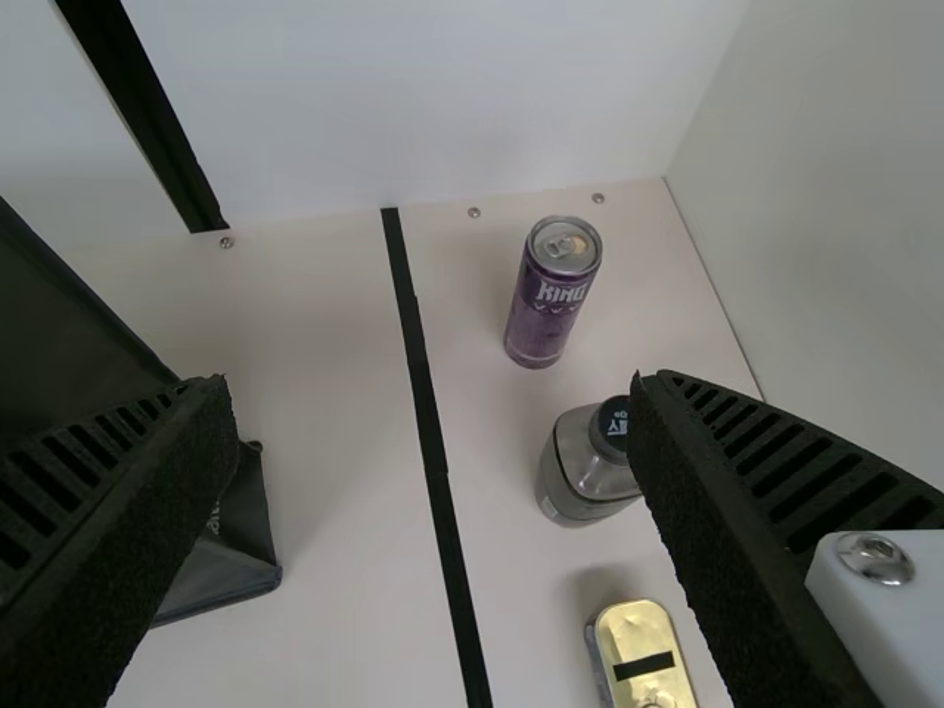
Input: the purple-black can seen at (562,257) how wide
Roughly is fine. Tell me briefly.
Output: Just about 5cm.
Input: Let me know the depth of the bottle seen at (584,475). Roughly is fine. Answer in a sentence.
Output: It's about 36cm away.
